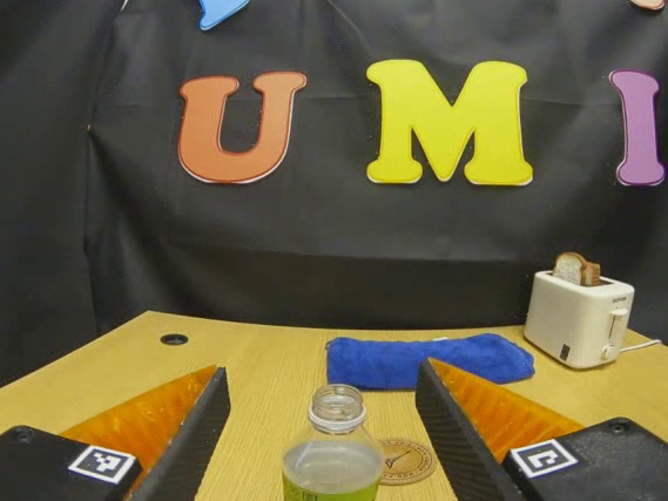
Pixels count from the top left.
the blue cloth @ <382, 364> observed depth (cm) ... 53.9
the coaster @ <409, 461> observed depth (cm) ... 31.9
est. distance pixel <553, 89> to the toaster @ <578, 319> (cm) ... 51.1
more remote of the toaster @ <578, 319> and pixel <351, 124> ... pixel <351, 124>
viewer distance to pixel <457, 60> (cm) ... 62.0
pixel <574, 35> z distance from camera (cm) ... 55.8
